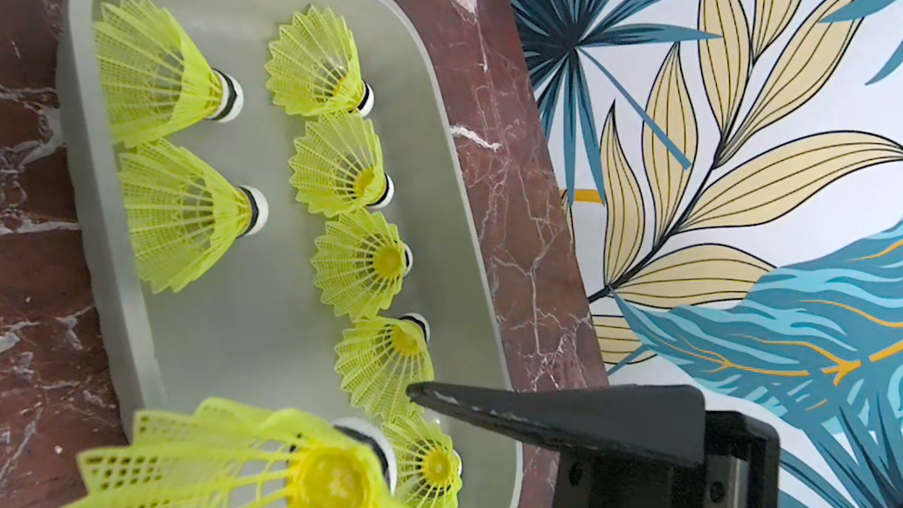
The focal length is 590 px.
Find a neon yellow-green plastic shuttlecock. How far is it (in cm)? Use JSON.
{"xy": [191, 210], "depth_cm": 26.9}
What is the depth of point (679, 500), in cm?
17.4
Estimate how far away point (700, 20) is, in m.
0.658
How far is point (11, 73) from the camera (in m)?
0.262
